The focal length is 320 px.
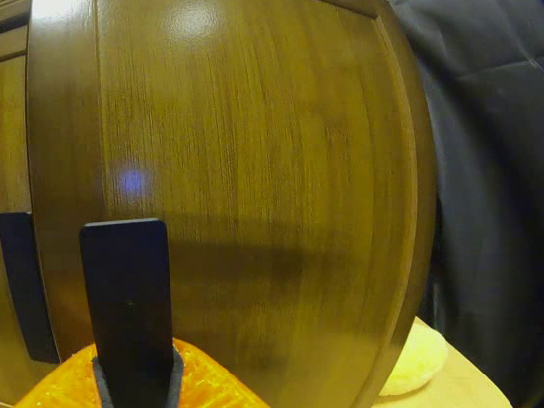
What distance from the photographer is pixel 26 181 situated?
0.192 meters

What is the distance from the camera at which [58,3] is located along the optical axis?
12.4cm

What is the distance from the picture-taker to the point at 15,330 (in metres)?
0.202

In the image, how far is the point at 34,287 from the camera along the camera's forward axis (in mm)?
174

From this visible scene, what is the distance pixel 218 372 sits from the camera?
0.351 feet

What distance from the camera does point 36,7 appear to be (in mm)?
118

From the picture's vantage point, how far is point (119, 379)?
93 mm

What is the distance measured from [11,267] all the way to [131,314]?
0.488ft

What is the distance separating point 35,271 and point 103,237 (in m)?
0.134

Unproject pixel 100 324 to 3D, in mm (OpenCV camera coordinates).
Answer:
(-60, 53, 98)

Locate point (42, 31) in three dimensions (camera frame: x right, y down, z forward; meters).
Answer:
(-0.118, -0.119, 0.123)

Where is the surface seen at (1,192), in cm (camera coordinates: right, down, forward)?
(-21.3, -1.2, 18.7)

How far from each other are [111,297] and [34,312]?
0.146 m

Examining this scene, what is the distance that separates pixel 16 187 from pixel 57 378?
0.626 feet

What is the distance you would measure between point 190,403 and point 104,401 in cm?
2.8

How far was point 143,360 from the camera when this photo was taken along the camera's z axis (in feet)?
0.336

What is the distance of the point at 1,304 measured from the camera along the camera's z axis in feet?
0.645

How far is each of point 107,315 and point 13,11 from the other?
0.301 meters
